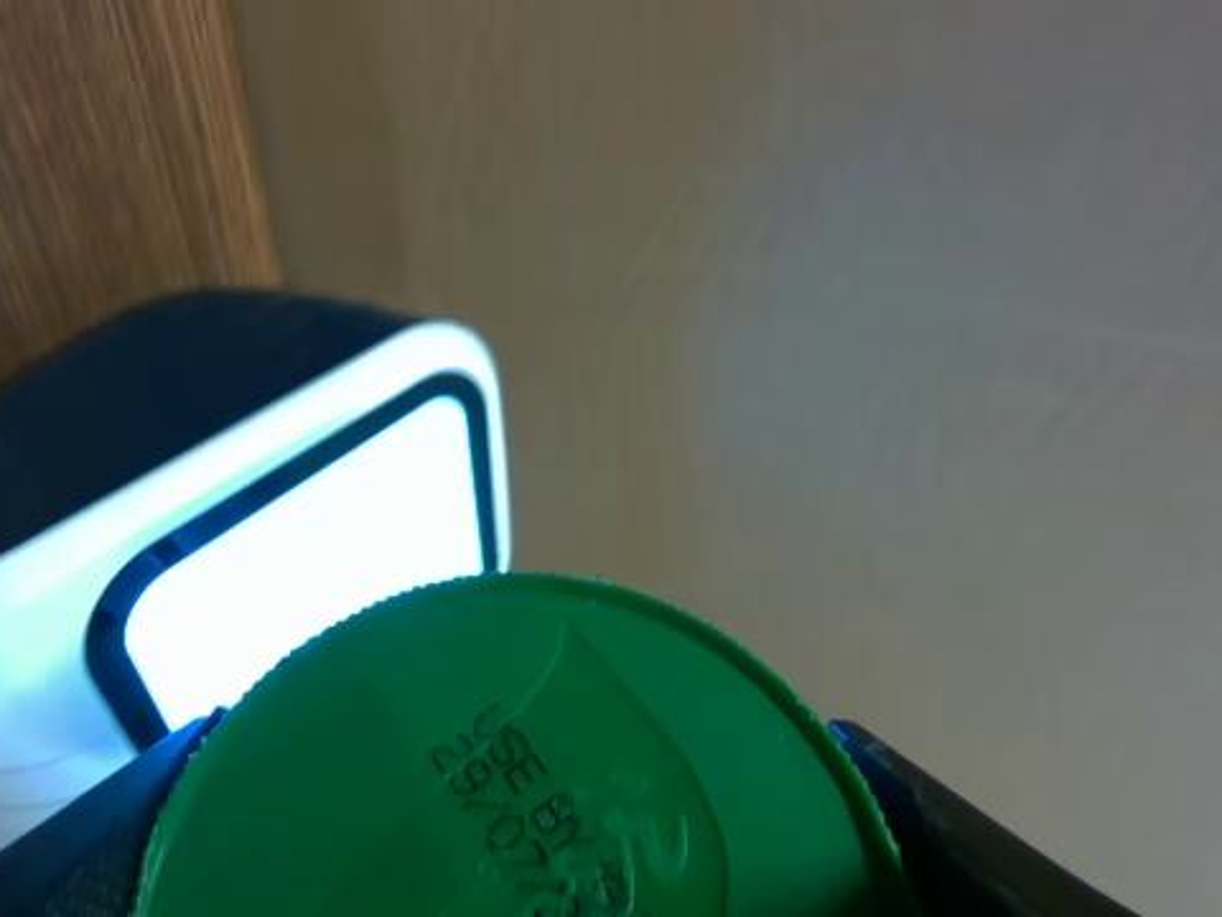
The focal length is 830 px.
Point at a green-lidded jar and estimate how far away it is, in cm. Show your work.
Location: (520, 752)
Edges: (204, 745), (836, 745)
Size in the image = 836 - 204 = 632 px
Actual size ≈ 5.5 cm
Depth = focal length · actual size / size in the image = 830 · 5.5 / 632 = 7.2 cm
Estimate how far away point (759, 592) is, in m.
0.246
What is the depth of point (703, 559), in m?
0.248
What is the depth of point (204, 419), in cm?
13.1
